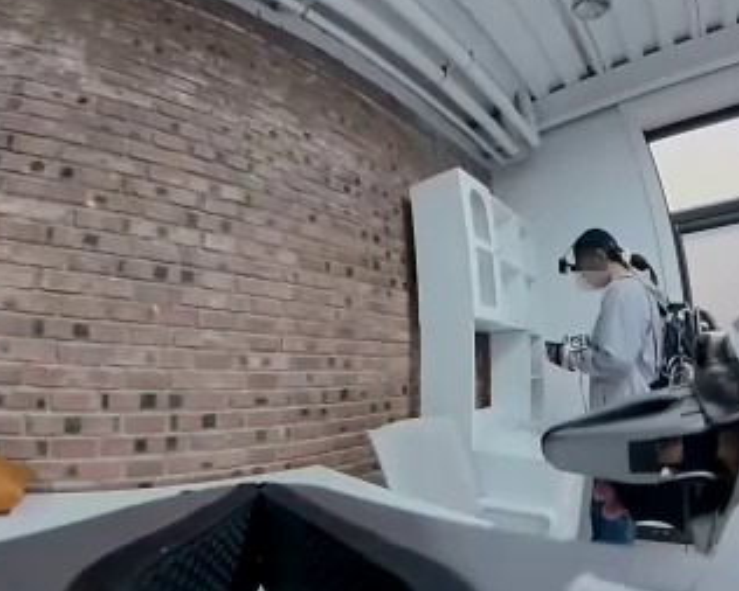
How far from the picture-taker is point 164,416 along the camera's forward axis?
0.788m

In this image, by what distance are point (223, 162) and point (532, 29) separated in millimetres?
2233

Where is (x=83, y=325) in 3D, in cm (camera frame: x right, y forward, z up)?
(-67.9, 66.1, -6.9)

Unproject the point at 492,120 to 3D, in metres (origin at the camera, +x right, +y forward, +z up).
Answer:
(0.853, 2.295, 1.147)

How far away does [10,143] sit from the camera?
0.555m

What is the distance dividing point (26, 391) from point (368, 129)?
1778mm

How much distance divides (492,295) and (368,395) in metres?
0.744

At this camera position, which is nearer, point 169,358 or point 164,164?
point 169,358

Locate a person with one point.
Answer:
(616, 349)

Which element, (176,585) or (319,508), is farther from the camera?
(319,508)

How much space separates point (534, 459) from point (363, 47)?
6.286ft

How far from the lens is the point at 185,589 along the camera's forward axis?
0.185ft

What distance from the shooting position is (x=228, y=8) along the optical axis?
47.08 inches

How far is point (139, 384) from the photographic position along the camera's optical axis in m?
0.749

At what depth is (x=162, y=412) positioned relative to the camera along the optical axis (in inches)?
30.89

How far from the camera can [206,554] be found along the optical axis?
2.59 inches

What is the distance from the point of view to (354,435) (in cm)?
132.7
